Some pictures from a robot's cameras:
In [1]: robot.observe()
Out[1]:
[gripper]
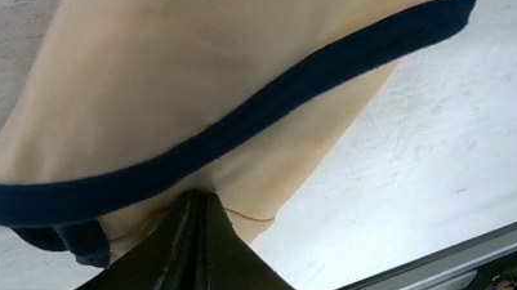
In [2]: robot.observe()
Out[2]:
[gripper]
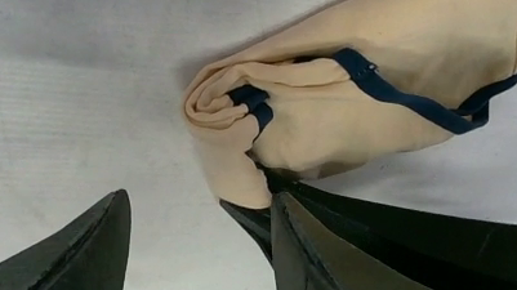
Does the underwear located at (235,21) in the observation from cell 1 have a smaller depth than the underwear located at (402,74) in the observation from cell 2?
Yes
